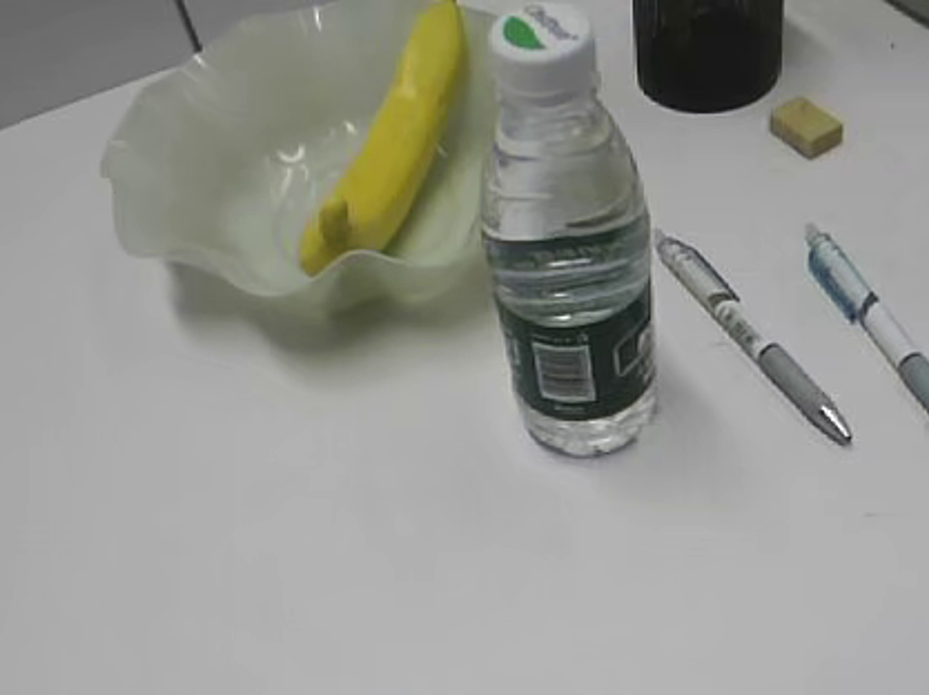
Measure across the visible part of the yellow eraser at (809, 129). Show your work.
Physical size ≈ 3.5 cm
Opposite edges: (778, 107), (833, 146)
Size in the image = √((833 - 778)² + (146 - 107)²) = 67 px
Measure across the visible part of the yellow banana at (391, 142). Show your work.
Physical size ≈ 3.0 cm
Opposite edges: (370, 131), (429, 163)
Size in the image = √((429 - 370)² + (163 - 131)²) = 67 px
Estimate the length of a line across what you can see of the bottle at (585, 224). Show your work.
Physical size ≈ 5.4 cm
Opposite edges: (487, 245), (644, 213)
Size in the image = √((644 - 487)² + (245 - 213)²) = 160 px
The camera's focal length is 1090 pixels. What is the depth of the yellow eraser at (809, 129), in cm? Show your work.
Distance = focal length × physical size / size in the image = 1090 × 3.5 / 67 = 56.9 cm
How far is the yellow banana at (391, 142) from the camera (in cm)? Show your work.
Distance = focal length × physical size / size in the image = 1090 × 3.0 / 67 = 48.8 cm
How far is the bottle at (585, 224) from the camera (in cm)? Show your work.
Distance = focal length × physical size / size in the image = 1090 × 5.4 / 160 = 36.8 cm
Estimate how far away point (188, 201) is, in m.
0.52
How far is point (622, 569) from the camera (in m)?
0.41
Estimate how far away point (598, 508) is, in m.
0.43
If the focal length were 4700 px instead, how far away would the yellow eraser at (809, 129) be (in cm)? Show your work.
Distance = focal length × physical size / size in the image = 4700 × 3.5 / 67 = 245.5 cm
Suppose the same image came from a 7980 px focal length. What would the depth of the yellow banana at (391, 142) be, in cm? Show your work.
Distance = focal length × physical size / size in the image = 7980 × 3.0 / 67 = 357.3 cm
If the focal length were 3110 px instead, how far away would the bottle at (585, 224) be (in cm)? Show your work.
Distance = focal length × physical size / size in the image = 3110 × 5.4 / 160 = 105.0 cm
